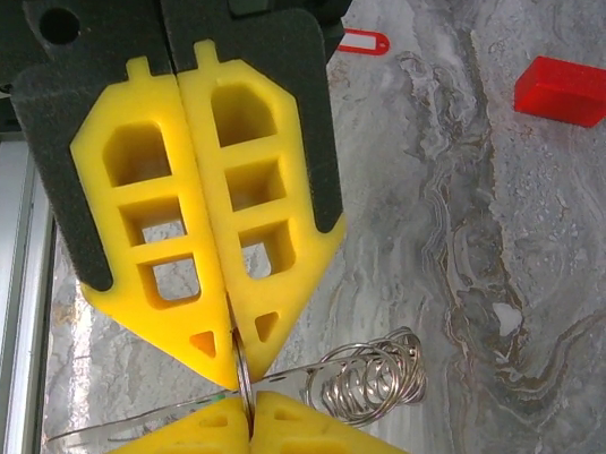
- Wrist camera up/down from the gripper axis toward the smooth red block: up
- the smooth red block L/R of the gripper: right
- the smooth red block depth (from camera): 31.6 centimeters
